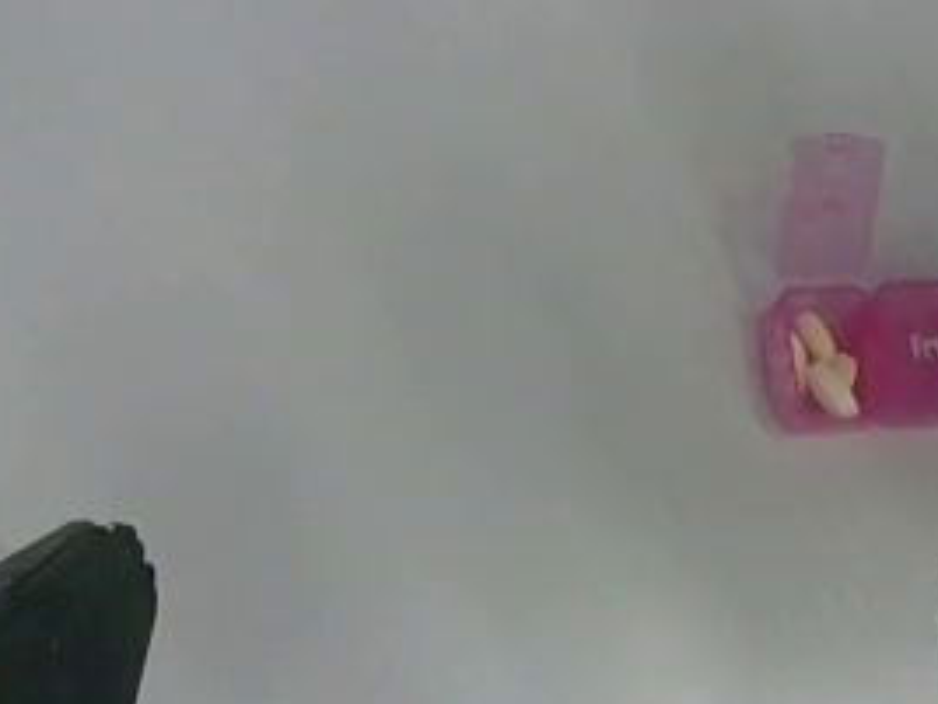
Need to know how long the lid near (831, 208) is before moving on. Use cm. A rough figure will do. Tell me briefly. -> I'd guess 4 centimetres.
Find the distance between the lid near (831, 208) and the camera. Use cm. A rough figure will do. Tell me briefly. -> Around 37 centimetres.
